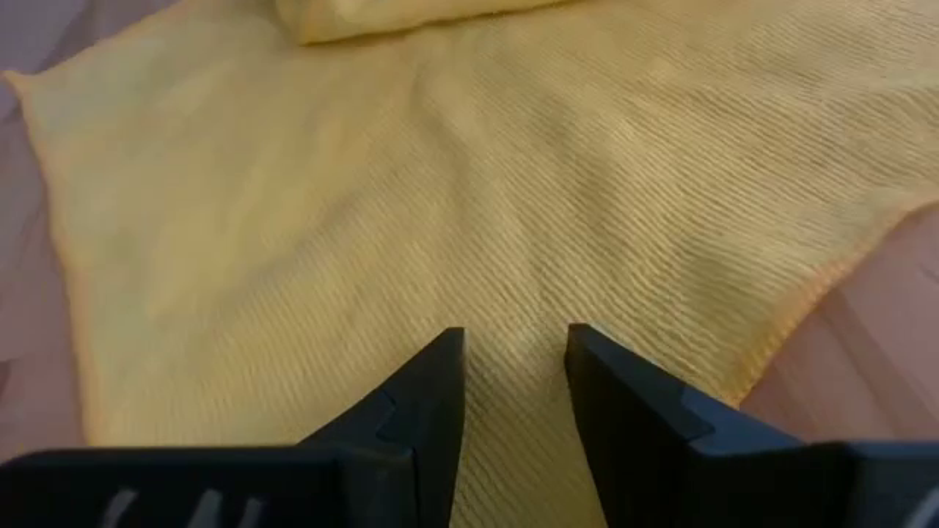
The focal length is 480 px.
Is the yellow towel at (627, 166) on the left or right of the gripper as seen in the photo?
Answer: right
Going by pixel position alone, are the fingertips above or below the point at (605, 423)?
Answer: above
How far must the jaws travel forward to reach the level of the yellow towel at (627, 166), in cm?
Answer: approx. 2.8 centimetres
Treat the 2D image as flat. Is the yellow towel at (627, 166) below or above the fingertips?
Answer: above
